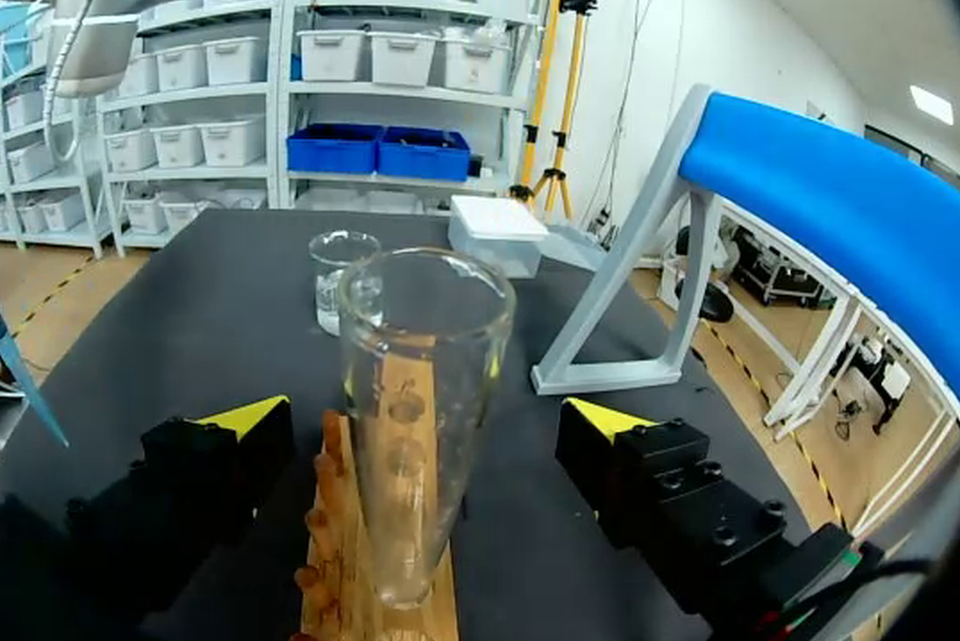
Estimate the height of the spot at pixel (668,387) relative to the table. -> about 0.000 meters
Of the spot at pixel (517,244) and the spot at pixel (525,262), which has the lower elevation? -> the spot at pixel (525,262)
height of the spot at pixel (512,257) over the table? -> about 0.028 meters
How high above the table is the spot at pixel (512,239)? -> about 0.053 meters
